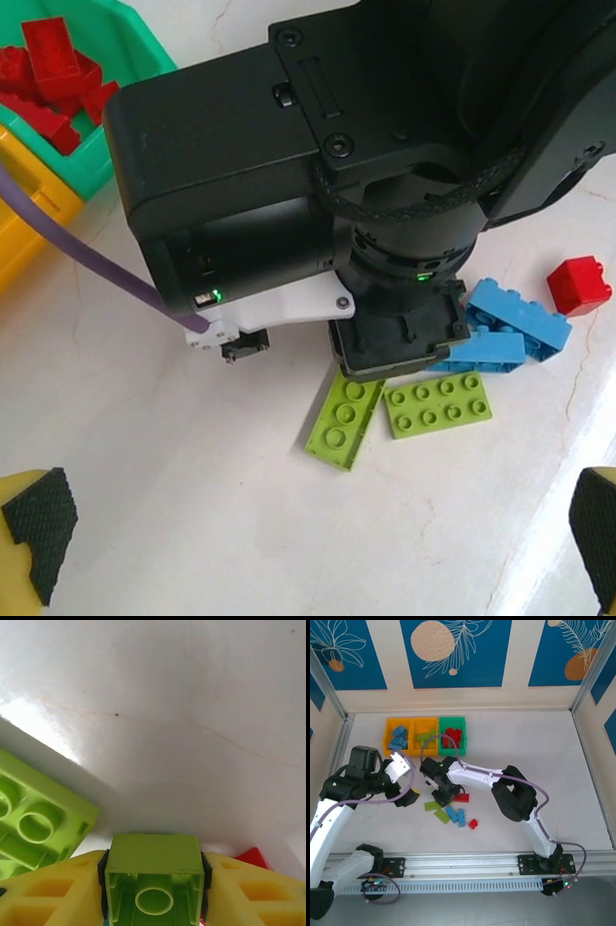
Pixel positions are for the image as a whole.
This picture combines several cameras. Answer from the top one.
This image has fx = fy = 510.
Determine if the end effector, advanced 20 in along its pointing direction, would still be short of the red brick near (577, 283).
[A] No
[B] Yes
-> [A]
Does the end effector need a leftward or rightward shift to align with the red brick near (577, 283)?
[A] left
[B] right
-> [B]
